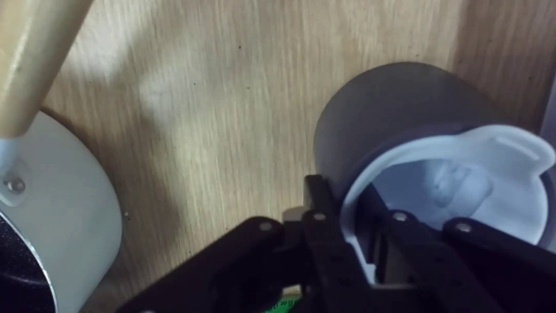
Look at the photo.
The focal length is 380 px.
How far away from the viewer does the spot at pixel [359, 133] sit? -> Close to 6.2 inches.
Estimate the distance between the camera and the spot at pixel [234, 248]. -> About 4.2 inches.
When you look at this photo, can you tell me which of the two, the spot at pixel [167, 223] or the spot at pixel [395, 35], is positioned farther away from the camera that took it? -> That's the spot at pixel [167, 223].
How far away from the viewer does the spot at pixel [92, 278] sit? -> It's about 9.6 inches away.
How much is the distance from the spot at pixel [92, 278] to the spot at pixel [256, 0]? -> Best guess: 7.9 inches.
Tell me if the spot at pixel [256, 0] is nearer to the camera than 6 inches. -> No.
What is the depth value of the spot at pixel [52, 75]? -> Its depth is about 6.0 inches.
